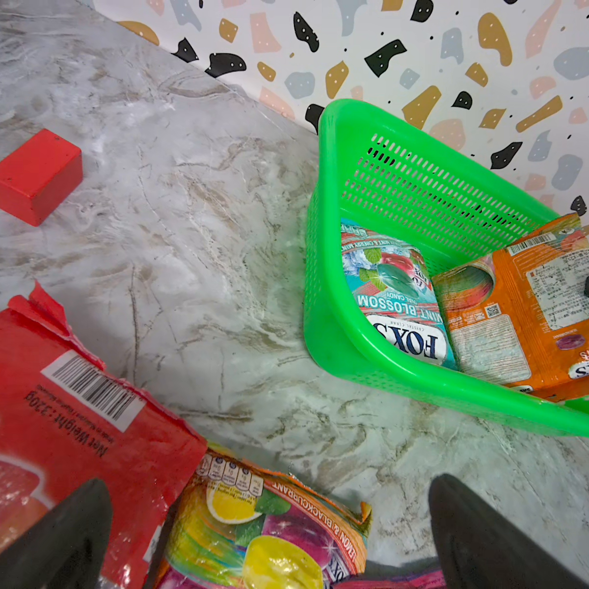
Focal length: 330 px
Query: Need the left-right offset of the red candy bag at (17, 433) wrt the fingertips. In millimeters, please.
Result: 103 left
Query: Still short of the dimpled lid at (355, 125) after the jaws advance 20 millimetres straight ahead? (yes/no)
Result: Dimpled lid not found.
